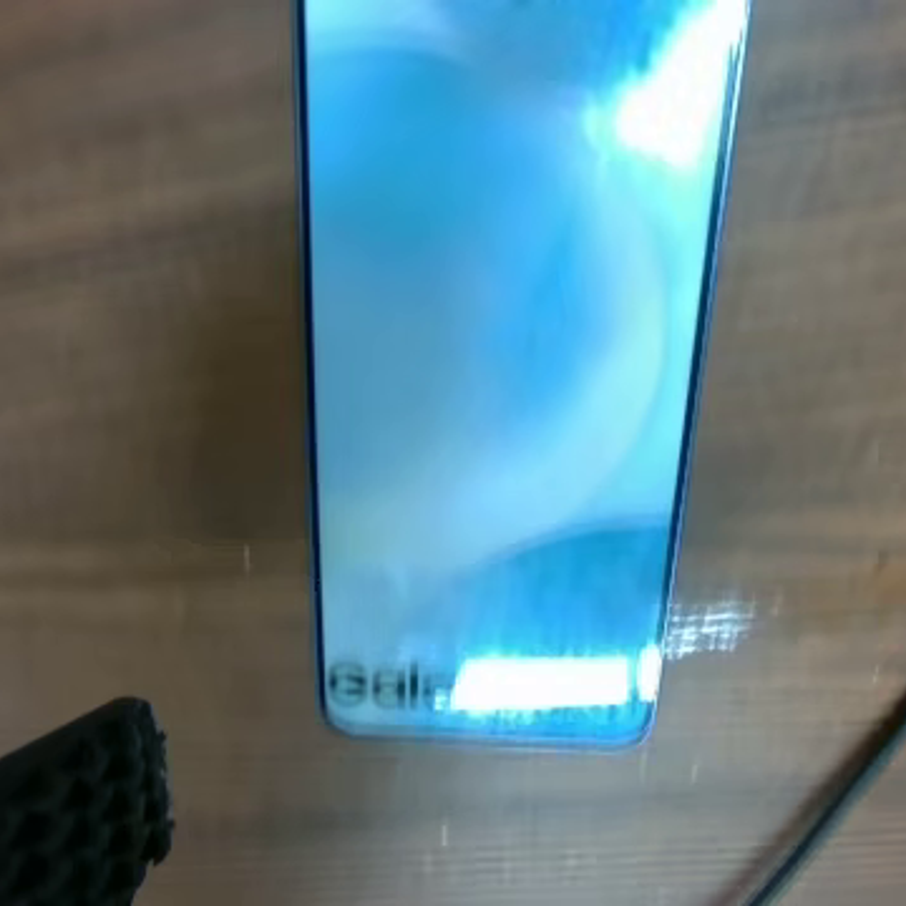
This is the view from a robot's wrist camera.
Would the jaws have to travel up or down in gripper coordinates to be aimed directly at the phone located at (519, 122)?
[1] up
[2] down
[1] up
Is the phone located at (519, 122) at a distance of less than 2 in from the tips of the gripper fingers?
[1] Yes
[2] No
[2] No
